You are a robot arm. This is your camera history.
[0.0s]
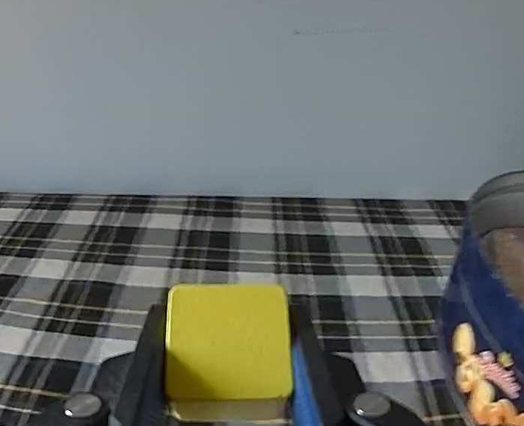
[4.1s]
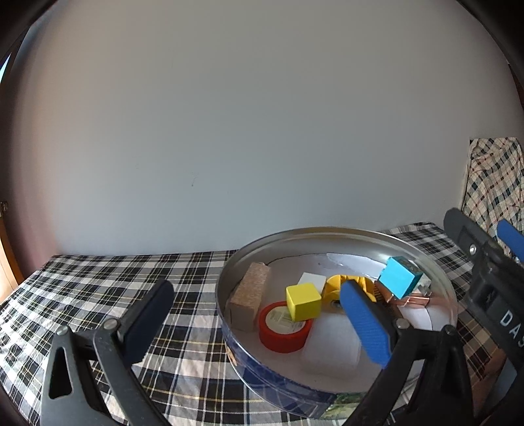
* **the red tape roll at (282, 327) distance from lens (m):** 0.170
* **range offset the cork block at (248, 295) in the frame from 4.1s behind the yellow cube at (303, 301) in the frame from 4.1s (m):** 0.027
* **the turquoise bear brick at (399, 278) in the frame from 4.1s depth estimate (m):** 0.164
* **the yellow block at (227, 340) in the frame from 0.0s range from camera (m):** 0.100
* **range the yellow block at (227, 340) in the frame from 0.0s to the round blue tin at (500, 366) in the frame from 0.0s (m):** 0.132
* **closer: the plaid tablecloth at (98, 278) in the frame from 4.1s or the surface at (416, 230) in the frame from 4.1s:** plaid tablecloth at (98, 278) in the frame from 4.1s
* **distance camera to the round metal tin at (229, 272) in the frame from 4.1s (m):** 0.223
